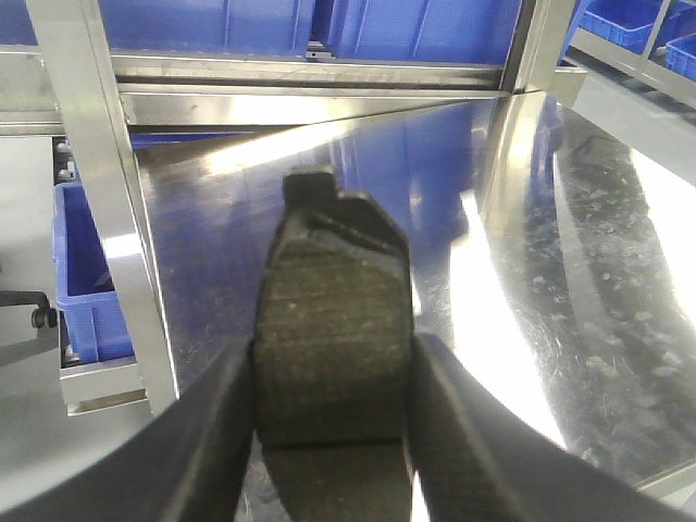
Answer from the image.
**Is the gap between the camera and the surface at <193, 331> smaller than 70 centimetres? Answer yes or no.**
Yes.

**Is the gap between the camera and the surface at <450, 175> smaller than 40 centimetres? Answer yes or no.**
No.

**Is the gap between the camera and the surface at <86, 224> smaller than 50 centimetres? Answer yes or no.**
No.

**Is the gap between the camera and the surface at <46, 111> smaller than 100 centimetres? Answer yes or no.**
Yes.

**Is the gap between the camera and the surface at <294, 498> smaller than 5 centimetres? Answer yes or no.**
No.

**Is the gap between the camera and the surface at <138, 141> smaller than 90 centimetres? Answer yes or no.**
Yes.

